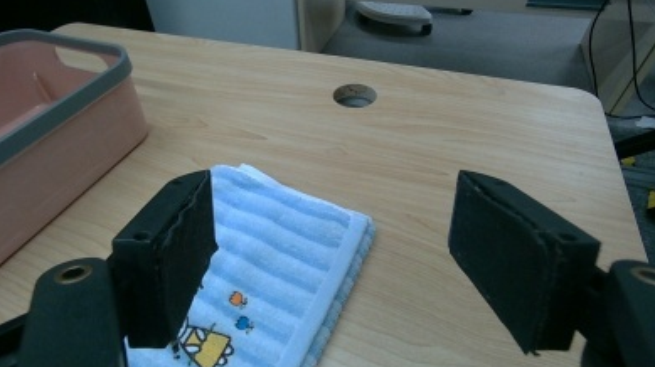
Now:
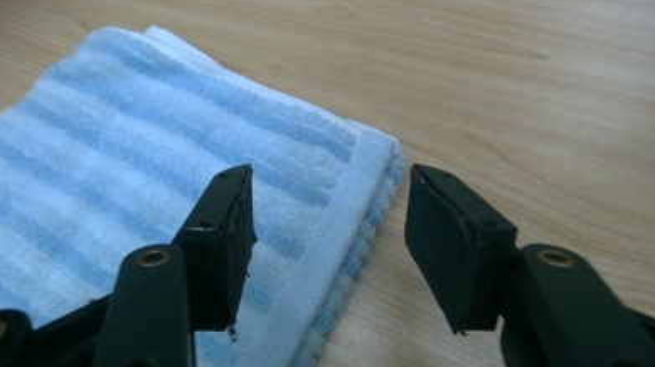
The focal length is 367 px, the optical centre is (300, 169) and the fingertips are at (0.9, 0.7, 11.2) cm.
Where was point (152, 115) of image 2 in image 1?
[250, 209]
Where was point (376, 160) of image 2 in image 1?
[361, 226]
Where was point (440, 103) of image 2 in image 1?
[393, 199]
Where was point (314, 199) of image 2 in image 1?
[332, 244]
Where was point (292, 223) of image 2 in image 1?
[323, 256]
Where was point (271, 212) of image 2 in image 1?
[313, 253]
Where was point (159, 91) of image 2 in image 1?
[252, 197]
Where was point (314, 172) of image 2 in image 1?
[331, 233]
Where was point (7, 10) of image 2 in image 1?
[148, 153]
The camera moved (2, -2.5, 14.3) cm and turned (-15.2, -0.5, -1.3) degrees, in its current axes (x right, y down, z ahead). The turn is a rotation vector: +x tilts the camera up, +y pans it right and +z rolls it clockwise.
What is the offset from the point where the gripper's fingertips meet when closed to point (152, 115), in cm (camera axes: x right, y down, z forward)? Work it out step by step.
Same point in image 1: (250, 209)
Lens distortion: small
Corrected for the turn = (250, 209) rotated by (15.2, 0.5, 1.3) degrees = (253, 110)
Parallax in x = 253 - 152 = 101 px
Pixels from centre = 253 - 300 = -47 px
Depth = (focal length * move right - pixels from centre * move ahead) / parallax = (367 * 2 - (-47) * 14.3) / 101 = (734 - (-672.1)) / 101 = 1406.1 / 101 = 13.9 cm
Right of the camera = (x - centre x) * depth / focal length = (152 - 300) * 13.9 / 367 = -5.6 cm
Down from the camera = (y - centre y) * depth / focal length = (115 - 169) * 13.9 / 367 = -2.0 cm
Offset = (right, down, depth) - fingertips = (-5.6, -2.0, 13.9) - (0.9, 0.7, 11.2) = (-6.5, -2.7, 2.7) cm
Would closing now pinch that exact spot? no
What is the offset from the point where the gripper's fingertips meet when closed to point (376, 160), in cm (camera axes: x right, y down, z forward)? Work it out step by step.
Same point in image 1: (361, 226)
Lens distortion: small, but the point shifts too little to triangulate reliably
Depth: about 12.2 cm
Right of the camera = (x - centre x) * depth / focal length = (376 - 300) * 12.2 / 367 = 2.5 cm
Down from the camera = (y - centre y) * depth / focal length = (160 - 169) * 12.2 / 367 = -0.3 cm
Offset = (right, down, depth) - fingertips = (2.5, -0.3, 12.2) - (0.9, 0.7, 11.2) = (1.6, -1.0, 1.0) cm
Would closing now pinch that exact spot? maybe
